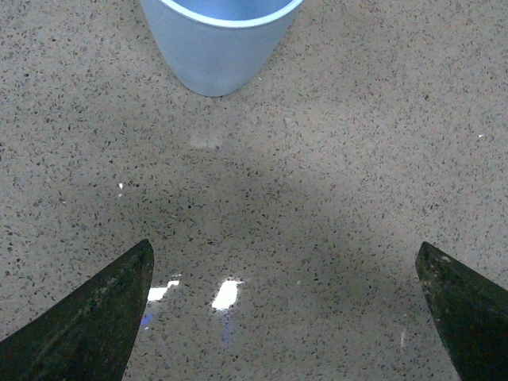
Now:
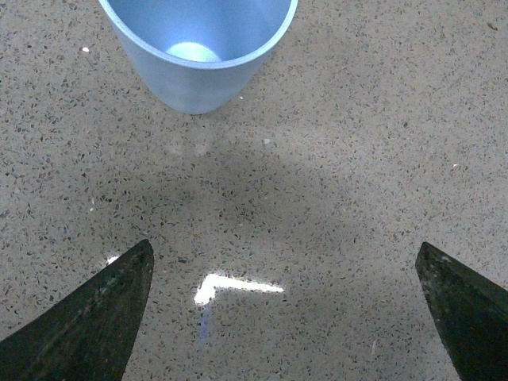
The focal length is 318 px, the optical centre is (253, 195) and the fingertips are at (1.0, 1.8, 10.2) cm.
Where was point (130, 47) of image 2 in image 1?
[153, 11]
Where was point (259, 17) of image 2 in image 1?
out of view
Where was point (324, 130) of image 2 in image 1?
[344, 107]
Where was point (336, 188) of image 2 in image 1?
[360, 164]
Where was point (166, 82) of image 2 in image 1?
[186, 50]
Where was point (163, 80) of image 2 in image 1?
[184, 48]
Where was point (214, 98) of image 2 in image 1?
[239, 71]
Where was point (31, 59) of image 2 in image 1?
[56, 52]
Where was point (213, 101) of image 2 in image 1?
[234, 74]
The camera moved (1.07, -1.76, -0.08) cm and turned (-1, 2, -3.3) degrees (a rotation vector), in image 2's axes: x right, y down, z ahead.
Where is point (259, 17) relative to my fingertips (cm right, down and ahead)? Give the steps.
In image 1: out of view, so can't triangulate
Depth by eye ≈ 15.9 cm
Right of the camera = (x - centre x) * depth / focal length = (259 - 253) * 15.9 / 318 = 0.3 cm
Down from the camera = (y - centre y) * depth / focal length = (17 - 195) * 15.9 / 318 = -8.9 cm
Offset = (right, down, depth) - fingertips = (0.3, -8.9, 15.9) - (1.0, 1.8, 10.2) = (-0.7, -10.7, 5.7) cm
Between the fingers? no
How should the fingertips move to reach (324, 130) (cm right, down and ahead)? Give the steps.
In image 1: (344, 107)
Lens distortion: small
Corrected for the turn = (344, 107) rotated by (1, -2, 3.3) degrees = (338, 107)
Parallax in y = 107 - 130 = -23 px
Pixels from centre = 107 - 195 = -88 px
Depth = (focal length * move down - pixels from centre * move ahead) / parallax = (318 * (-1.76) - (-88) * (-0.08)) / (-23) = (-559.68 - 7.04) / (-23) = -566.72 / (-23) = 24.6 cm
Right of the camera = (x - centre x) * depth / focal length = (324 - 253) * 24.6 / 318 = 5.5 cm
Down from the camera = (y - centre y) * depth / focal length = (130 - 195) * 24.6 / 318 = -5.0 cm
Offset = (right, down, depth) - fingertips = (5.5, -5.0, 24.6) - (1.0, 1.8, 10.2) = (4.5, -6.8, 14.4) cm
Between the fingers? no
